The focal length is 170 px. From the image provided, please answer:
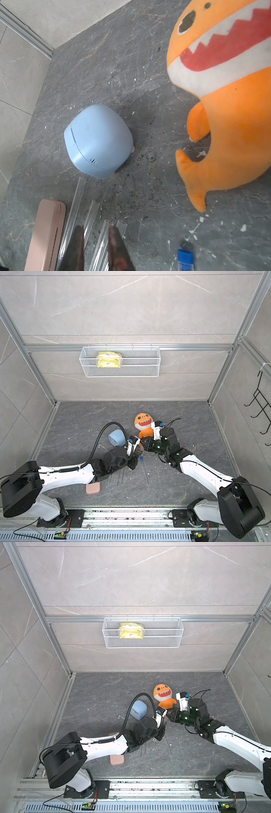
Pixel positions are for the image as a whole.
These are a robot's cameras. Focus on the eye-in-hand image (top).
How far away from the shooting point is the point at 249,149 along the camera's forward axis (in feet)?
0.57

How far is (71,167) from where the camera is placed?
1.196 ft

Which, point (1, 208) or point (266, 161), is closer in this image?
point (266, 161)

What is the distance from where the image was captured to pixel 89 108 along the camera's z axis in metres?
0.25

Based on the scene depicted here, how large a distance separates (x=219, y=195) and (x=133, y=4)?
439mm

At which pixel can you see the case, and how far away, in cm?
(44, 234), 30.1 cm

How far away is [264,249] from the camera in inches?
7.27

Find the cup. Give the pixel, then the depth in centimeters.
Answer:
(98,141), 22.1 centimeters

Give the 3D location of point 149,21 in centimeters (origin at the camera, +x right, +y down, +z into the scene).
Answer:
(2.6, -22.4, 37.2)

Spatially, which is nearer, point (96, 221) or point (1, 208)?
point (96, 221)

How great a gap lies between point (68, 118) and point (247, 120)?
15.26 inches

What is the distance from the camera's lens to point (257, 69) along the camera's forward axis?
166 mm

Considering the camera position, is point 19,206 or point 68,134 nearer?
point 68,134

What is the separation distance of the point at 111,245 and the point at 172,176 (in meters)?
0.18

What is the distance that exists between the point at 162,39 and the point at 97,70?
0.17 m

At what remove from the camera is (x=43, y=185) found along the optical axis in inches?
15.82

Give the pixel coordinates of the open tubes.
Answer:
(75,208)

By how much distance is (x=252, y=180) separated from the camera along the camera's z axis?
8.08 inches

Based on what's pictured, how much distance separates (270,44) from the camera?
6.50 inches

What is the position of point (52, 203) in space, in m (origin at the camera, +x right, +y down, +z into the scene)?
(-0.174, 0.133, 0.320)
